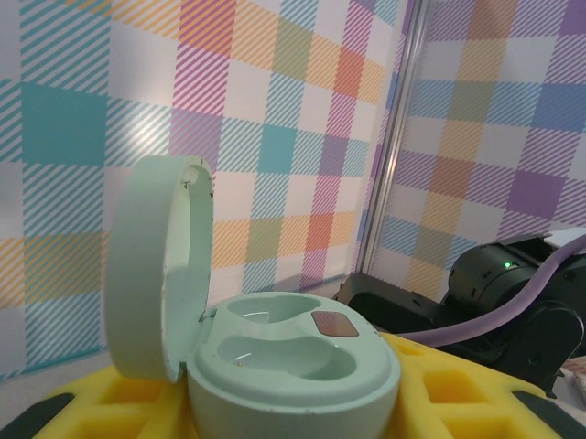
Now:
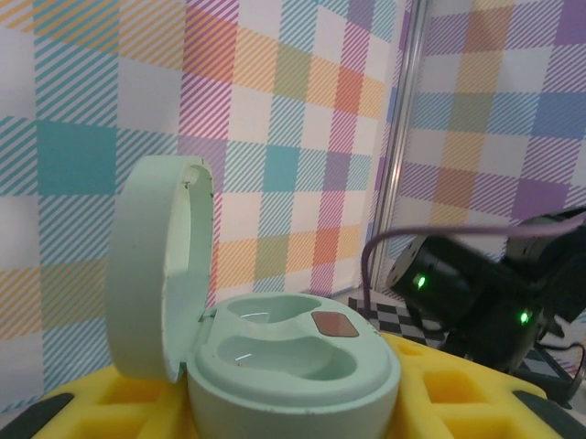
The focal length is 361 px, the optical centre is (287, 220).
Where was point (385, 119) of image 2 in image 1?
[384, 105]
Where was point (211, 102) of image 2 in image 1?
[207, 76]
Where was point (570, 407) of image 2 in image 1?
[555, 396]
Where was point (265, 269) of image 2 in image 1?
[257, 251]
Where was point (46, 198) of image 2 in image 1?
[31, 166]
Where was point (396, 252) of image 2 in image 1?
[390, 241]
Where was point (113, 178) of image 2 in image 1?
[102, 149]
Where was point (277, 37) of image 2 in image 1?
[278, 12]
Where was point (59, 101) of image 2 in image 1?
[47, 63]
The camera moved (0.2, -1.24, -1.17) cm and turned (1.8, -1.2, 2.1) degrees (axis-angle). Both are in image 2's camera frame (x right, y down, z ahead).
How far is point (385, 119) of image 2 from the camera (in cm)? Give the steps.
Same point in image 1: (384, 105)
Lens distortion: small
With the camera's turn undone = (384, 105) rotated by (-1.8, 1.2, -2.1) degrees = (387, 113)
Disparity in y = 113 - 119 = -6 px, too small to triangulate
Depth ≈ 90.7 cm
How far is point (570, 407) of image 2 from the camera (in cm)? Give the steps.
Same point in image 1: (555, 396)
Lens distortion: small
With the camera's turn undone = (555, 396) rotated by (-1.8, 1.2, -2.1) degrees = (578, 403)
Disparity in x = 578 - 570 = 8 px, too small to triangulate
Depth ≈ 55.4 cm
